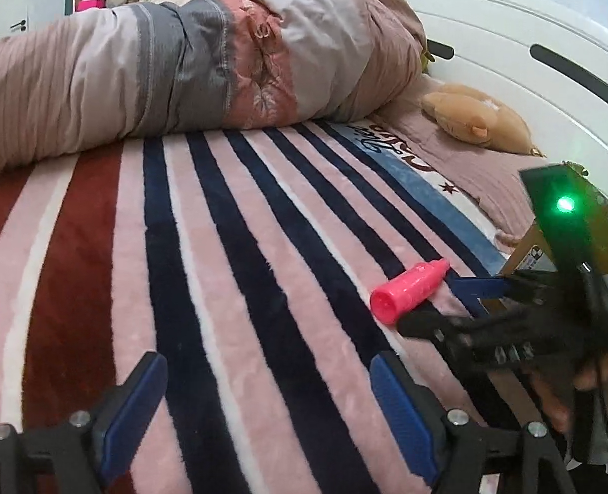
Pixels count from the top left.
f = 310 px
Say which is more distant from the camera: the surface at x=526, y=203 or the surface at x=277, y=360.
surface at x=526, y=203

What's the straight distance from the surface at x=240, y=471 over to the surface at x=369, y=119? (Unit: m) Digits only.
0.736

At which pixel can you see the striped blanket, and how far away, in m?
x=80, y=284, 0.205 m

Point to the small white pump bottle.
not in this picture

